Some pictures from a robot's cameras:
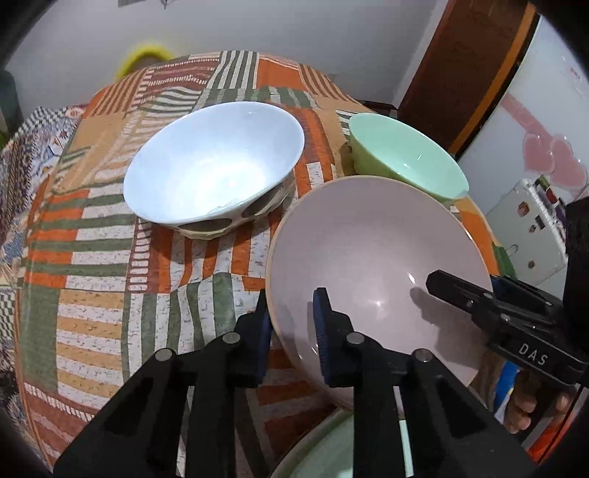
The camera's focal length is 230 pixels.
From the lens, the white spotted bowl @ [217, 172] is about 197 mm away.
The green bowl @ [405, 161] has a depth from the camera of 243 mm.
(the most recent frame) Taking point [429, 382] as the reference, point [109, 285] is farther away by 82 mm.
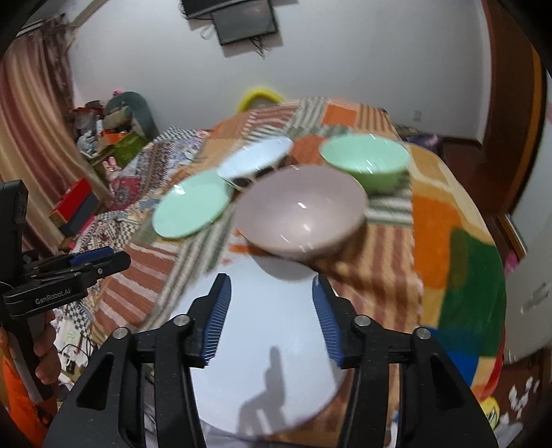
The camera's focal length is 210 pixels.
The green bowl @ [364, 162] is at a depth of 337 mm.
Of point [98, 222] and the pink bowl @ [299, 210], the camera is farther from point [98, 222].
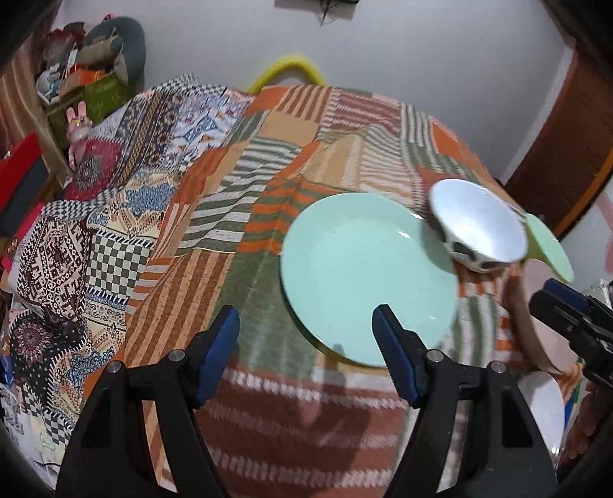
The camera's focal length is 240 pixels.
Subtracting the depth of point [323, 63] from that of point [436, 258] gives -782 mm.
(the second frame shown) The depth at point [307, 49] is 1043 mm.
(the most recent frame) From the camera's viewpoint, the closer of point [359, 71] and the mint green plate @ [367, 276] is the mint green plate @ [367, 276].
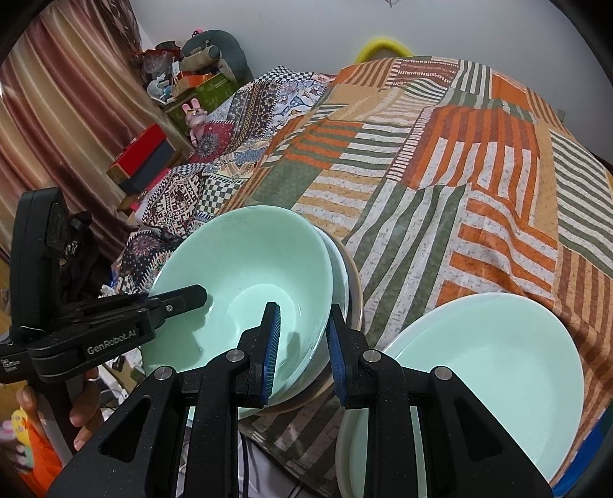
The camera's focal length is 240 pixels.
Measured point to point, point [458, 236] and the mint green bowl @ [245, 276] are 173 mm apart.
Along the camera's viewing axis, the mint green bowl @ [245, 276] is 176 mm out.
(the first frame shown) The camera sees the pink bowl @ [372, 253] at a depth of 163 mm.
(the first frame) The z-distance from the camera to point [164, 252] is 157 mm.
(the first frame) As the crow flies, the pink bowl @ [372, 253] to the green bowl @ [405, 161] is 152 mm.
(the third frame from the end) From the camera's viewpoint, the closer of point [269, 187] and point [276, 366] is point [276, 366].
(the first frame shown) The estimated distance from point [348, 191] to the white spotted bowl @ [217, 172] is 122 mm.
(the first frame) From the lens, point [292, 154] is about 147 mm away.
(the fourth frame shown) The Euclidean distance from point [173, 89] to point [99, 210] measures 890 mm.
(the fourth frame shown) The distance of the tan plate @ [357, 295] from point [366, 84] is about 643 mm.
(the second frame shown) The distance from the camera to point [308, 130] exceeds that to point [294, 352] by 403 mm.
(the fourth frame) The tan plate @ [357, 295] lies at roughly 133 mm from the camera.
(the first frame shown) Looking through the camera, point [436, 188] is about 220 mm away.
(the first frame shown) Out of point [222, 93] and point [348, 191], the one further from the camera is point [222, 93].
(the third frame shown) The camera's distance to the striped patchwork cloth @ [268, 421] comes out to 137 mm.
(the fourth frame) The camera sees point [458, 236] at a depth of 160 mm.
